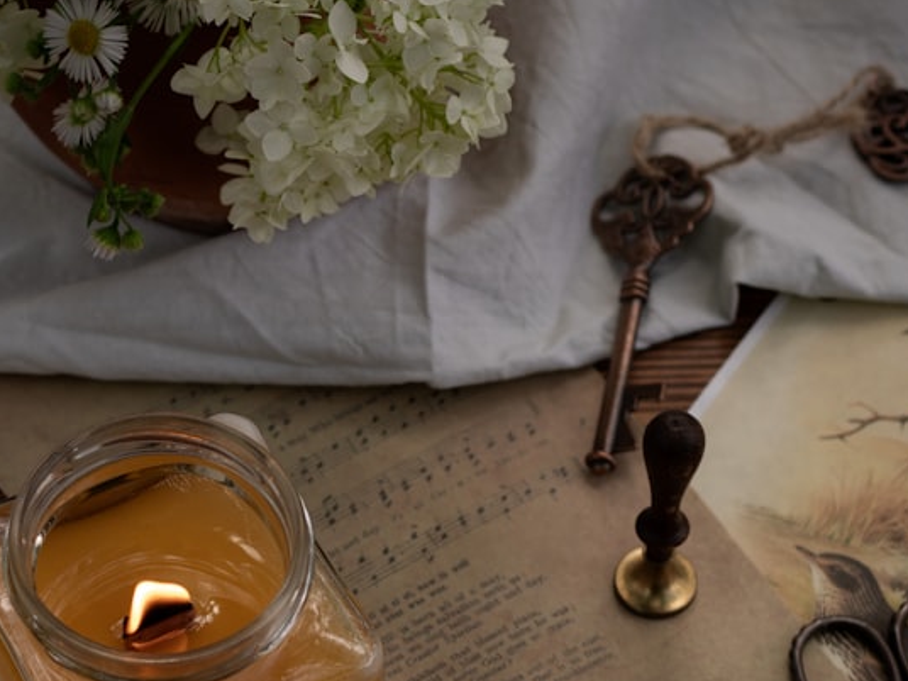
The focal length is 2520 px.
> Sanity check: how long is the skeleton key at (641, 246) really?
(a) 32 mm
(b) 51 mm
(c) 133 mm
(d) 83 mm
(d)
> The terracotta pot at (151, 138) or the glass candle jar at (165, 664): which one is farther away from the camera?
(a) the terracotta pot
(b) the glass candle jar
(a)
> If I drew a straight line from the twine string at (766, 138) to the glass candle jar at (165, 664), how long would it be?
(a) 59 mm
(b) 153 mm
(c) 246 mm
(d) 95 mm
(c)
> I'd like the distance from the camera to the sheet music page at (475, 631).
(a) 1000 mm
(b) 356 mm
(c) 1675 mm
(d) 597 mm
(d)
